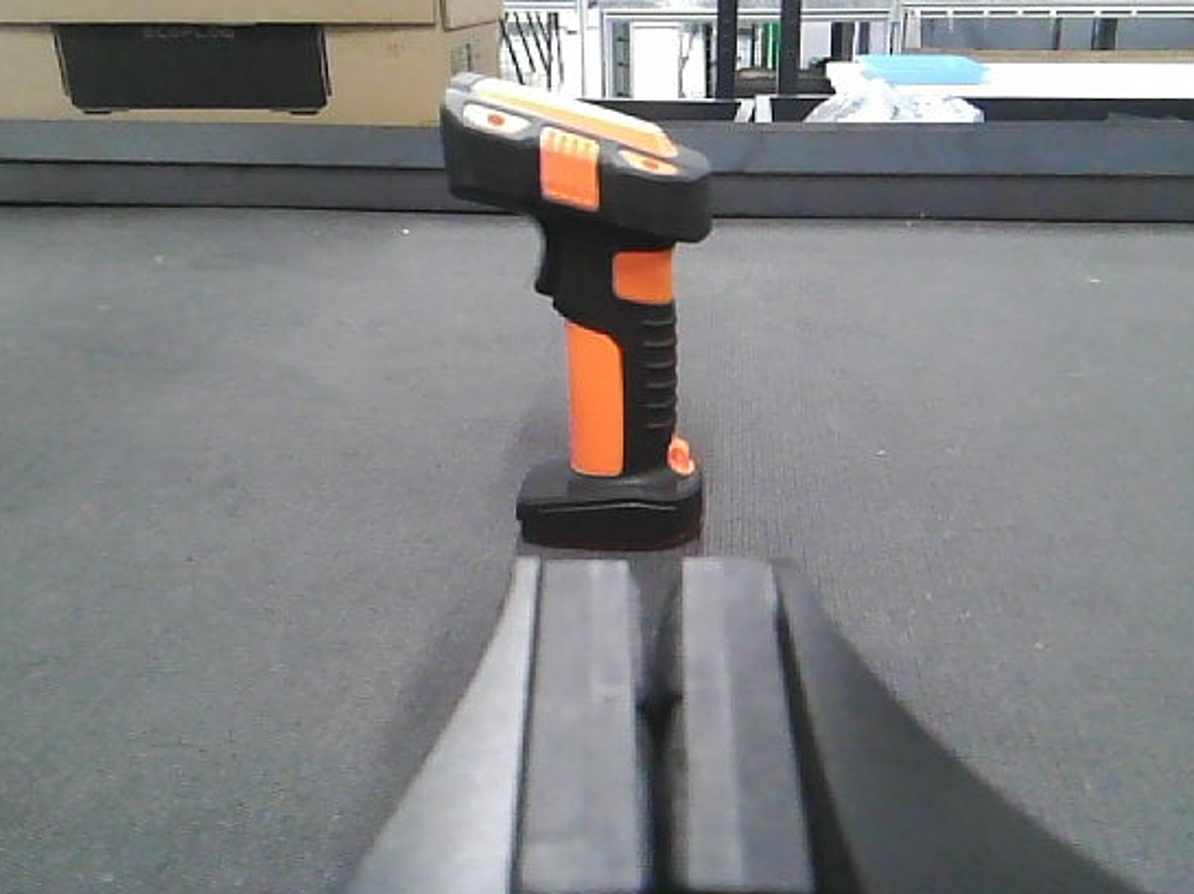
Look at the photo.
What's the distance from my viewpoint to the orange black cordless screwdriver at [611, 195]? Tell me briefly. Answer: It's 38.8 cm away.
